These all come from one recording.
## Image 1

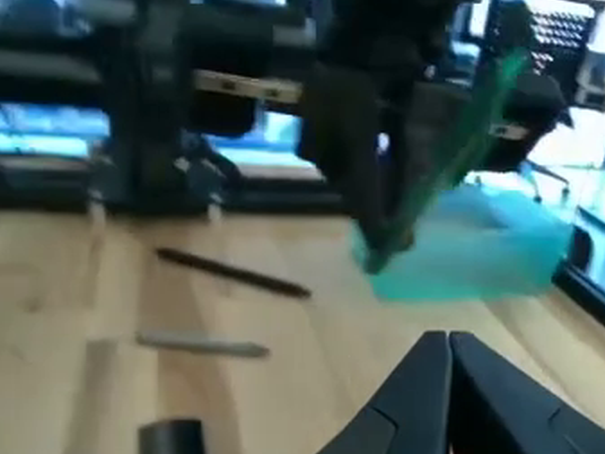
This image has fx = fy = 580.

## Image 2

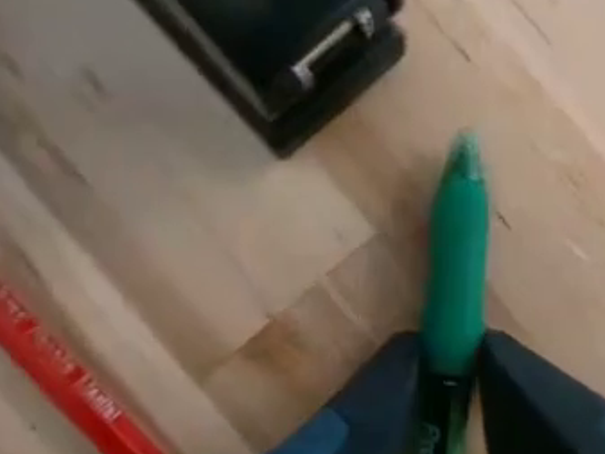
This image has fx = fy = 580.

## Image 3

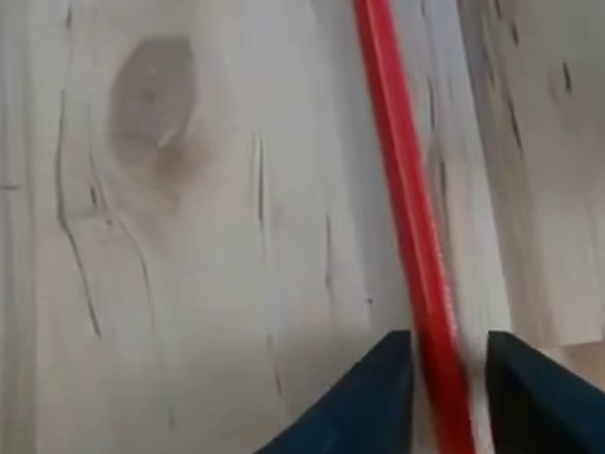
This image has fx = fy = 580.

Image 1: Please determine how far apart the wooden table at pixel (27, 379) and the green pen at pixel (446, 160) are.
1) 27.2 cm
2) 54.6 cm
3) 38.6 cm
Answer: 1
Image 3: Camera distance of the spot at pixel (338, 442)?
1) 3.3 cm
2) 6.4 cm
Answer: 2
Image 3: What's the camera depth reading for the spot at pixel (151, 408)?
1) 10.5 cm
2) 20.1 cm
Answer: 1
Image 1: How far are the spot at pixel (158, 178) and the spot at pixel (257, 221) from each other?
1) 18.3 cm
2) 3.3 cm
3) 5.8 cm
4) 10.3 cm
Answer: 4
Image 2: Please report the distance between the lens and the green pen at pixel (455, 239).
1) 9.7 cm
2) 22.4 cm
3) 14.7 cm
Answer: 1
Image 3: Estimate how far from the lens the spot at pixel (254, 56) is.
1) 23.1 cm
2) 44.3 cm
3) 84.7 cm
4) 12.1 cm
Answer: 4
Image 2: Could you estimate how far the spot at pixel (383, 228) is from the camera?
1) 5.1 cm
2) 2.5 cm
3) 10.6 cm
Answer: 3
